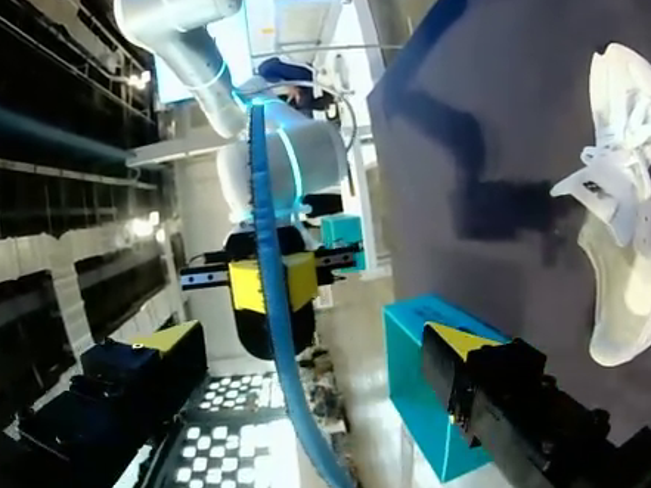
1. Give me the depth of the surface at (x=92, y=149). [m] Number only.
5.10
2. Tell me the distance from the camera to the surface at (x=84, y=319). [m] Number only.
4.89
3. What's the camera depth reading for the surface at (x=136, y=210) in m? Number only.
7.30
